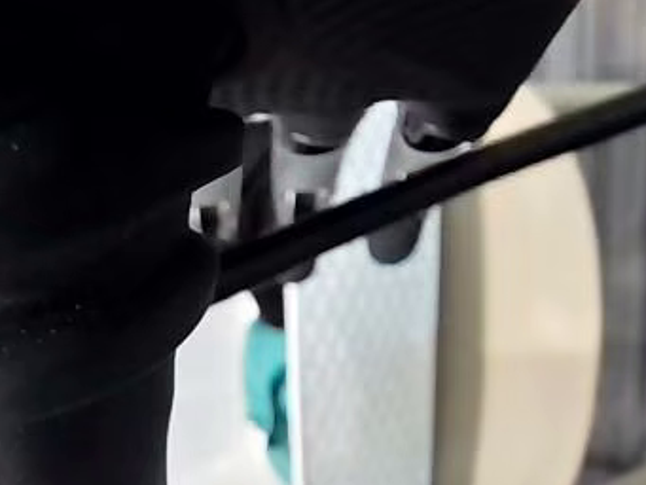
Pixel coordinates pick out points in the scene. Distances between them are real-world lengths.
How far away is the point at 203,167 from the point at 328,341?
32.3cm

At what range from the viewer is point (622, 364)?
0.786 meters

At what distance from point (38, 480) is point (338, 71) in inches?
2.39

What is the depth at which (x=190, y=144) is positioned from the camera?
6.2cm

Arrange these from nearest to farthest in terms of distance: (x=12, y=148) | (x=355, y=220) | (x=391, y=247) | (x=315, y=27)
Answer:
(x=12, y=148) < (x=315, y=27) < (x=355, y=220) < (x=391, y=247)

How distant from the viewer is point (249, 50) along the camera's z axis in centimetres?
6.7

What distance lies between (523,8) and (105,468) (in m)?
0.075

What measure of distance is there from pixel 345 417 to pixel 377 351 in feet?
0.174

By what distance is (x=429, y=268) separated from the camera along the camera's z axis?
448 mm

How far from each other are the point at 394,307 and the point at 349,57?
1.171 feet

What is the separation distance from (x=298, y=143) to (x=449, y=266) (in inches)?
12.15

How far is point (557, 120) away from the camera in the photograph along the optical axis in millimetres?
150

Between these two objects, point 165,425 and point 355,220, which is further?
point 355,220

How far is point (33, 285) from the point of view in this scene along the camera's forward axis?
1.96 inches

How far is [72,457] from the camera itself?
57mm

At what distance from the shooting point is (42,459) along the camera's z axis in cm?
5.5

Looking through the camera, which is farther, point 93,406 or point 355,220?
point 355,220

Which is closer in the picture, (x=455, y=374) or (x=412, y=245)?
(x=412, y=245)

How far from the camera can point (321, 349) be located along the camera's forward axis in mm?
375

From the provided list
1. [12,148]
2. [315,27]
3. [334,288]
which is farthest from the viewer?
[334,288]

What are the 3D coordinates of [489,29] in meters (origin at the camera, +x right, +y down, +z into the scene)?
(0.020, -0.026, 0.080)

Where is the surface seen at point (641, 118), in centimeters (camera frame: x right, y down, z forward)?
(7.1, -2.7, 14.8)

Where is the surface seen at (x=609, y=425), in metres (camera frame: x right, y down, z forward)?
(0.375, 0.246, 0.803)
